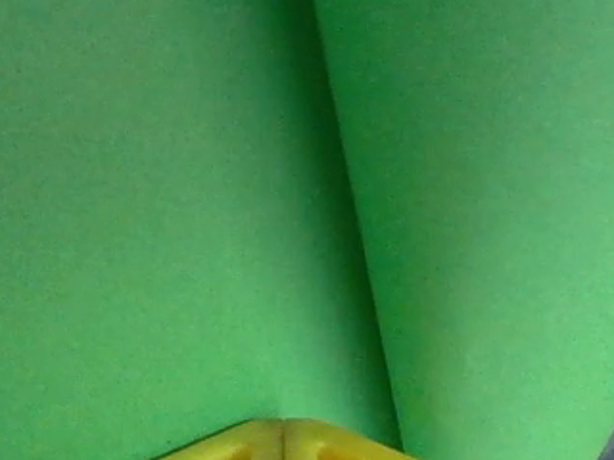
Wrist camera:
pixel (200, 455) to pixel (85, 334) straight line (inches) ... 0.8
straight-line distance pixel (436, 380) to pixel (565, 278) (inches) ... 0.8
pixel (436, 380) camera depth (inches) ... 4.0
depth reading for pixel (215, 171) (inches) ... 3.1
